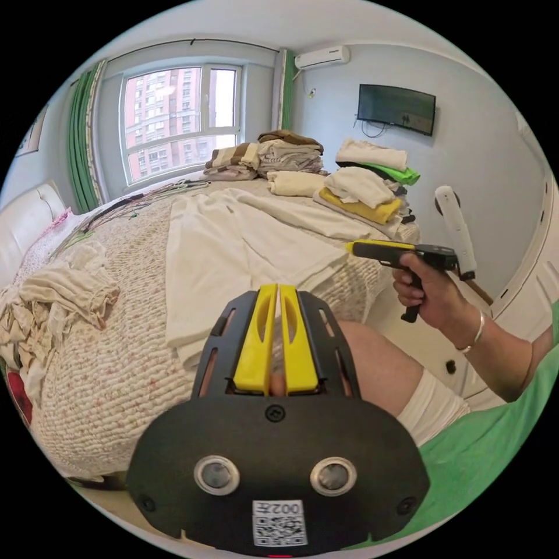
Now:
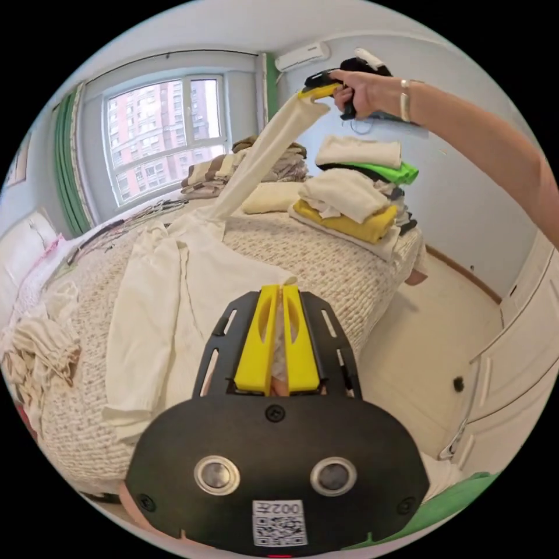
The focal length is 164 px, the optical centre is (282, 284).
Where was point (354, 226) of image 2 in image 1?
[368, 210]
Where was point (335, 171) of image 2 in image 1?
[353, 168]
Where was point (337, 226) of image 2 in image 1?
[355, 210]
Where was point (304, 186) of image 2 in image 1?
[330, 177]
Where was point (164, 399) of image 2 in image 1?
hidden
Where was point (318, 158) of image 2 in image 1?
[338, 156]
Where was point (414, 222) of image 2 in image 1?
[413, 217]
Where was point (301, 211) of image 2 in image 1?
[326, 196]
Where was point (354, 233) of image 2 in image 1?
[367, 215]
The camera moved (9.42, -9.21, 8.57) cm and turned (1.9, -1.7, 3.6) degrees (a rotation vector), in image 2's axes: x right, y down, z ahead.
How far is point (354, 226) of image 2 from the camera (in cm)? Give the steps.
Same point in image 1: (368, 210)
Lens distortion: too large to triangulate
Estimated depth ~ 34.9 cm
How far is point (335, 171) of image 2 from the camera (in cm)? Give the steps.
Same point in image 1: (353, 168)
Lens distortion: too large to triangulate
Estimated depth ~ 41.6 cm
